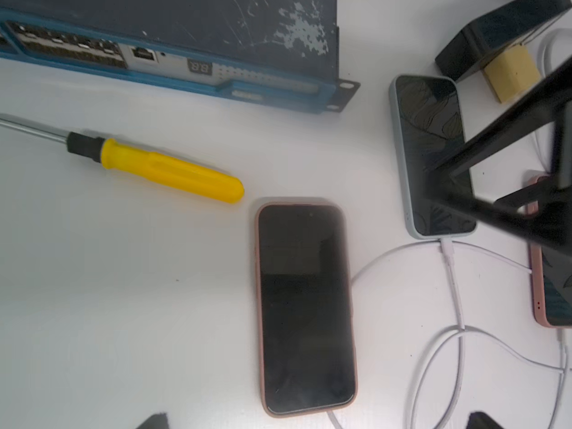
> Determine whether the pink-cased black smartphone is wider than 0.05 m. Return a boolean.
true
> Depth of the pink-cased black smartphone from the viewer?
I'd say 0.236 m.
> What's the z-distance of the network switch from the camera?
Roughly 0.205 m from the viewpoint.
> I want to know how far the small display located at x=198, y=66 is from the pink-cased black smartphone located at x=305, y=306.
About 0.180 m.
